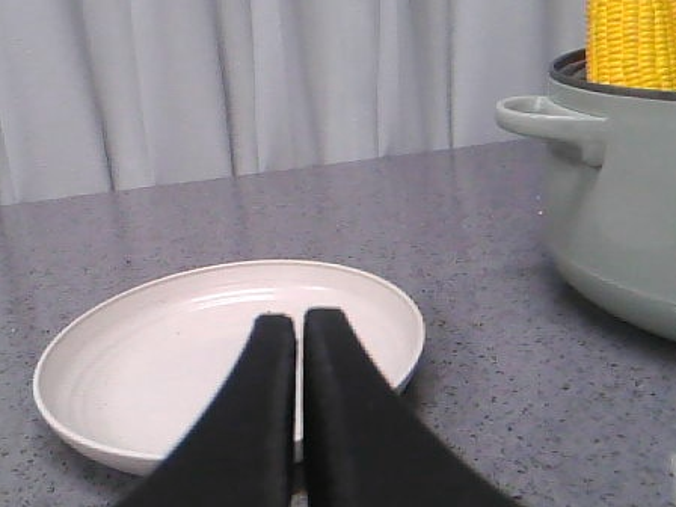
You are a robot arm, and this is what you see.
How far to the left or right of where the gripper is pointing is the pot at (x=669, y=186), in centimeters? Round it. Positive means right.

17

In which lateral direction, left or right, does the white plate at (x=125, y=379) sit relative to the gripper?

left

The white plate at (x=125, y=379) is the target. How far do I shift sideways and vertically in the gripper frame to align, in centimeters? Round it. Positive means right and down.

[-8, 17]

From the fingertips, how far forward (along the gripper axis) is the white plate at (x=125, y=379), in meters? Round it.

0.23

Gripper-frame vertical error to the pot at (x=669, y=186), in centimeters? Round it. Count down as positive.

6

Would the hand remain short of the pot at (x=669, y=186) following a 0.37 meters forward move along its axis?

no

